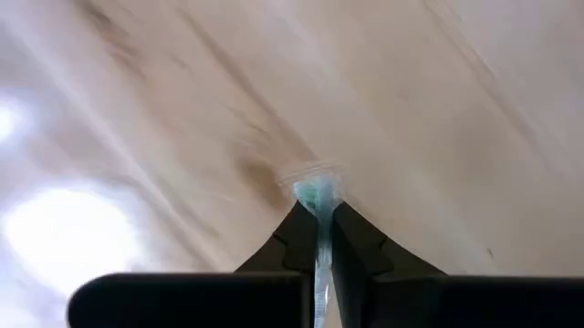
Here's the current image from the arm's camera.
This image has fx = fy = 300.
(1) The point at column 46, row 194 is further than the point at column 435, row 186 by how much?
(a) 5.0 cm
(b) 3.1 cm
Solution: a
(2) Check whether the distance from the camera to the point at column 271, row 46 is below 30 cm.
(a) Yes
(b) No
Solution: a
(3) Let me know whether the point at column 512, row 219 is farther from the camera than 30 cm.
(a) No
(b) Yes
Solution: a
